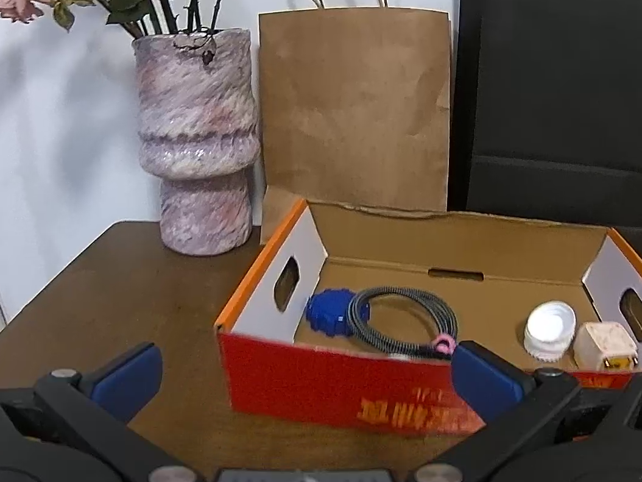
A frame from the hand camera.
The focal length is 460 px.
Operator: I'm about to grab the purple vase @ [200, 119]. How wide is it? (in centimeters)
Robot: 13
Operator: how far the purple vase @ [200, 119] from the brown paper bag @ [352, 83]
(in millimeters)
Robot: 161
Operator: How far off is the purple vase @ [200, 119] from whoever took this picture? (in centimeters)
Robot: 43
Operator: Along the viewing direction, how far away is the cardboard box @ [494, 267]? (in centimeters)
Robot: 45
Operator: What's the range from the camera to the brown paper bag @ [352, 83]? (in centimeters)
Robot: 46
